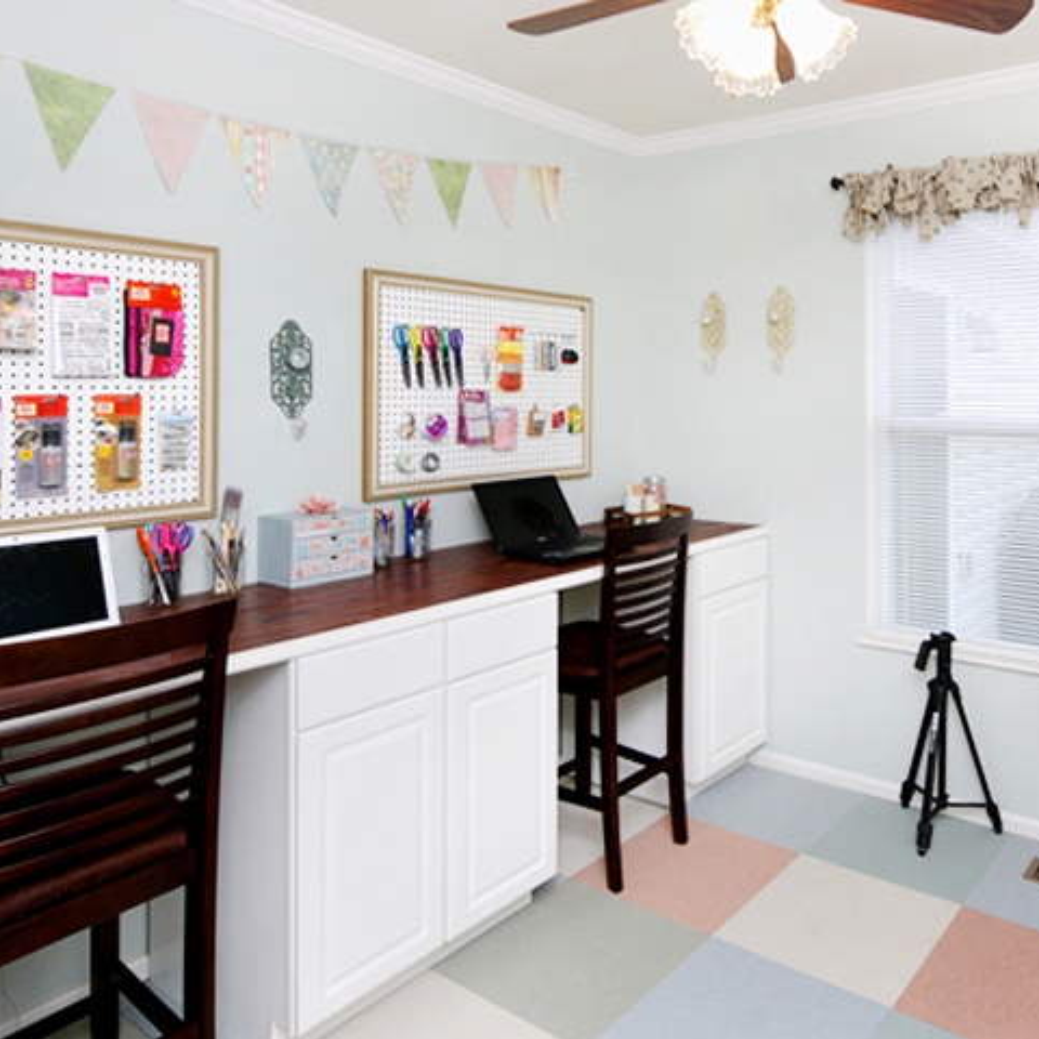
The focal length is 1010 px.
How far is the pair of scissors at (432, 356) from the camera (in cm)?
303.9
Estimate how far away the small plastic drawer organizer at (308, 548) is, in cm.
258.6
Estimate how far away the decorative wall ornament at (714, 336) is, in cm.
377.0
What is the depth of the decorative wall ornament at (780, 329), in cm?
360.2
